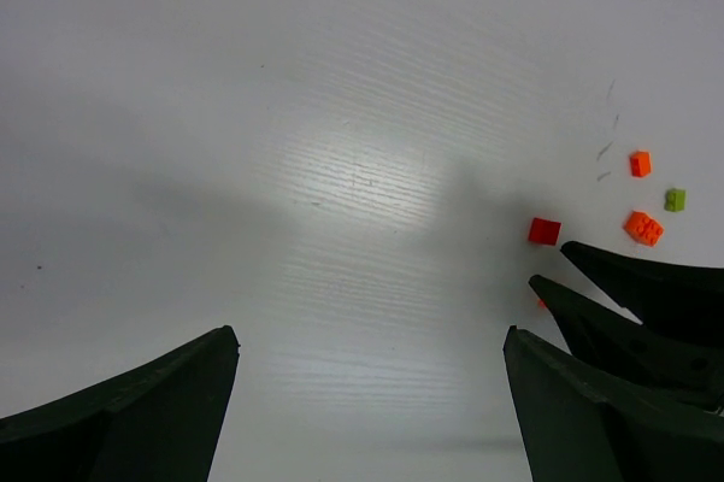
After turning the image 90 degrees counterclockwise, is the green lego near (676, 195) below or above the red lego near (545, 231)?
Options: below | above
above

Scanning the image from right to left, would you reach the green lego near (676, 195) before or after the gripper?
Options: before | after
before

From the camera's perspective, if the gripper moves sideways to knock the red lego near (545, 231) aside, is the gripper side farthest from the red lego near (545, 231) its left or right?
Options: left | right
left

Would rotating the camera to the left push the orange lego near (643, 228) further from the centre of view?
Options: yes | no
yes

